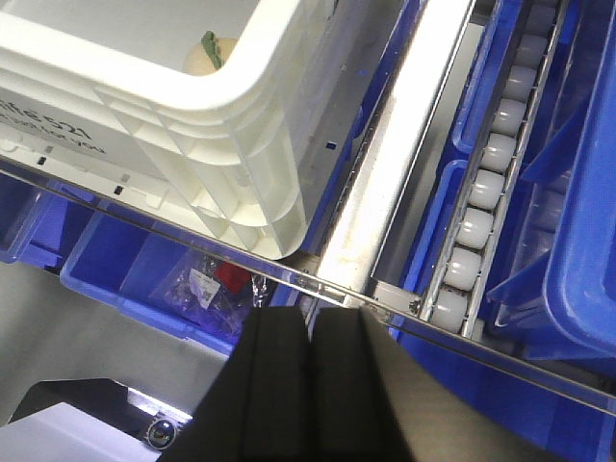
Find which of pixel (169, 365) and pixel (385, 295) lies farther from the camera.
pixel (169, 365)

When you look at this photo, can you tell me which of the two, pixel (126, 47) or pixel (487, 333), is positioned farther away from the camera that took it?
pixel (126, 47)

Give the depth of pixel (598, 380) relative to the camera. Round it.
approx. 33 cm

